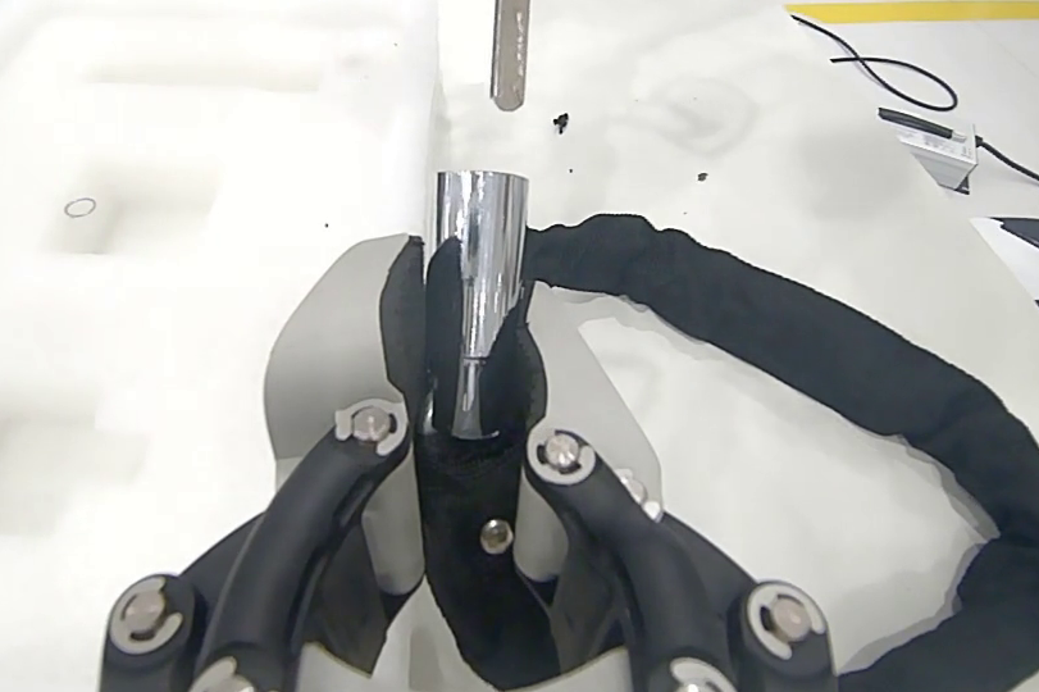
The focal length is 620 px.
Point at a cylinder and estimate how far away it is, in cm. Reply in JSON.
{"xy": [479, 232], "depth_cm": 11.7}
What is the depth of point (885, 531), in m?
0.19
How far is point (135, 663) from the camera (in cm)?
6.7
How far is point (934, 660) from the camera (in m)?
0.16
